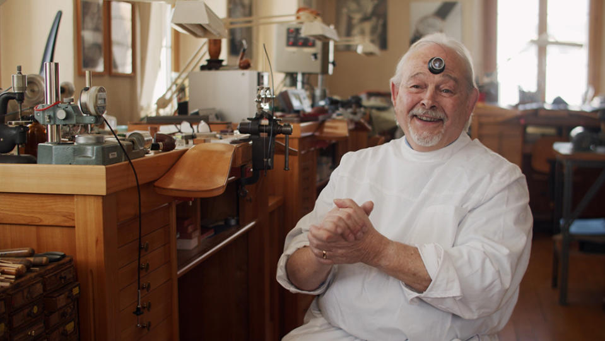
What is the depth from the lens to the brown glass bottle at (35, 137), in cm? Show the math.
Edge pixels: (38, 122), (31, 155)
Actual size parallel to the image plane ≈ 9.0 cm
Apparent size = √((38 − 31)² + (155 − 122)²) = 34 px
Focal length ≈ 590 px
Depth = focal length × actual size ÷ apparent size = 590 × 9.0 ÷ 34 = 156.2 cm
